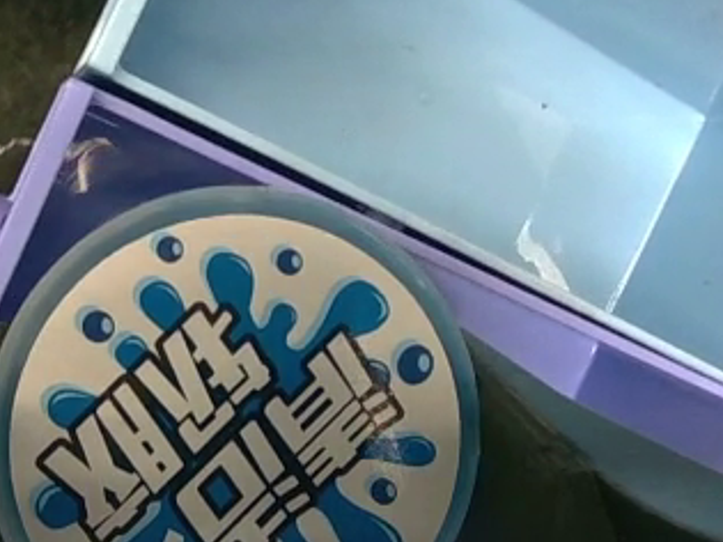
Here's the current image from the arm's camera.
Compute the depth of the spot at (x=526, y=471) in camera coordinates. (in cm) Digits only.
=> 10.2
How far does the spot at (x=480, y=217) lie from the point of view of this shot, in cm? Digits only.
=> 25.2
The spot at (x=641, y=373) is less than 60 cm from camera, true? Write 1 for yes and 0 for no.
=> 1
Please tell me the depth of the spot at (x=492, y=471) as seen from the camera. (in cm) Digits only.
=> 11.5
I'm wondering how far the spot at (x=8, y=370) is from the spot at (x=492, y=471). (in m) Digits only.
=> 0.060
